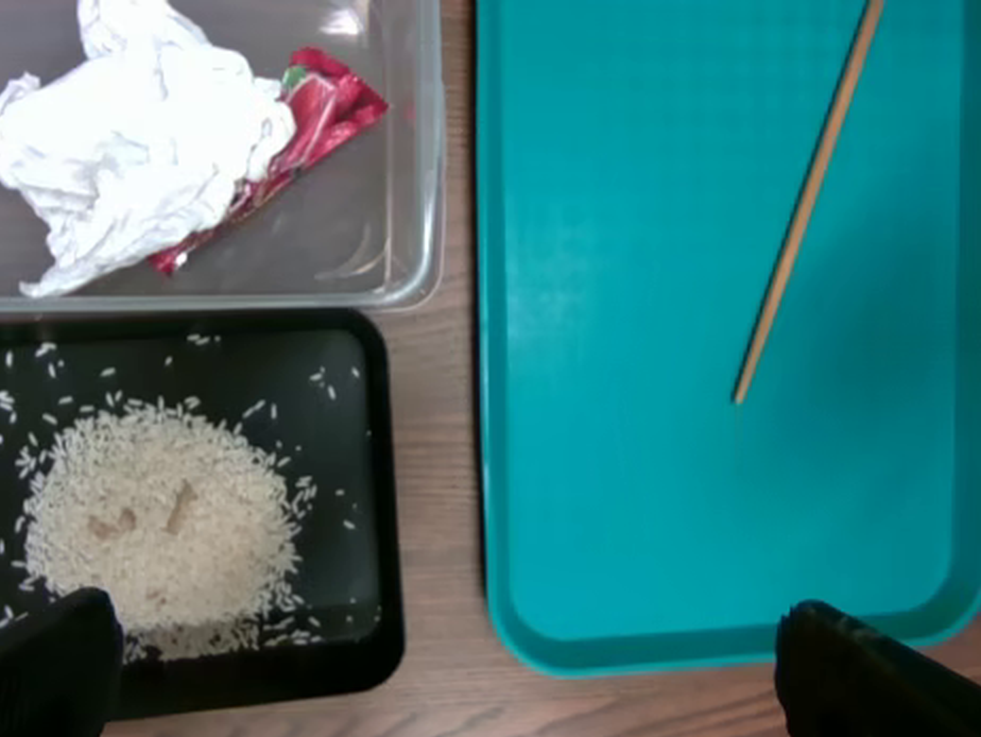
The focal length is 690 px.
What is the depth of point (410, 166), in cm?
35.8
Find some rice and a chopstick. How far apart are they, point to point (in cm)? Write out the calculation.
Rice: at (183, 549), depth ≈ 35.3 cm
Chopstick: at (778, 294), depth ≈ 38.5 cm
Difference in the image plane ≈ 34.8 cm
Depth difference = 38.5 - 35.3 = 3.2 cm
Total distance = √(difference in the image plane² + depth difference²) = √(34.8² + 3.2²) = 34.9 cm
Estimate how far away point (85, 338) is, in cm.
34.1
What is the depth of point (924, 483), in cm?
40.8
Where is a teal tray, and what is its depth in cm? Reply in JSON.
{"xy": [689, 510], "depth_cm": 38.9}
